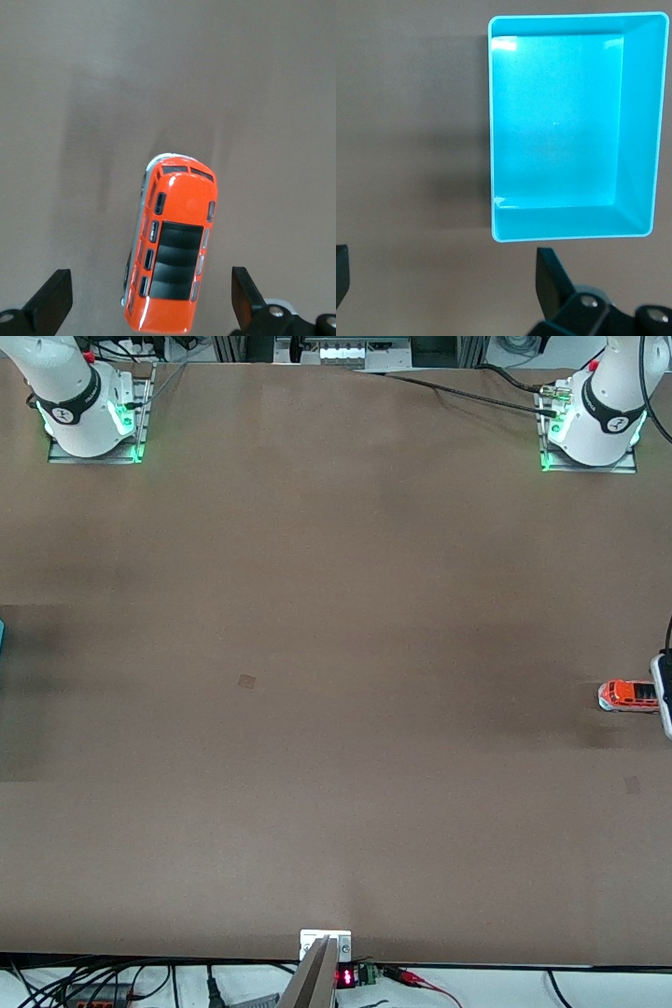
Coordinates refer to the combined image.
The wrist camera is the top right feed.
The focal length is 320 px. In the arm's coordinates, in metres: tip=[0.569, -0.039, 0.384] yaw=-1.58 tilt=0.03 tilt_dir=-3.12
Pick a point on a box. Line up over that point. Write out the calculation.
Box: at (642, 121)
Spot straight below the gripper: (457, 142)
Gap right in the image ≈ 0.279 m
Gap up in the image ≈ 0.040 m
Image right, in the arm's axes = (cos(yaw), sin(yaw)) = (cos(-1.58), sin(-1.58)) = (-0.009, -1.000)
Image up, in the arm's axes = (-sin(yaw), cos(yaw)) = (1.000, -0.009)
Move = gap right × image right + gap up × image up = 0.279 × (-0.009, -1.000) + 0.040 × (1.000, -0.009) = (0.037, -0.279) m
Target = tip + move = (0.569, -0.039) + (0.037, -0.279) = (0.606, -0.318) m
Length of the move = √(0.037² + (-0.279)²) = 0.281 m
Lined up already (within 0.02 m)? 0.281 ≥ 0.02, so no
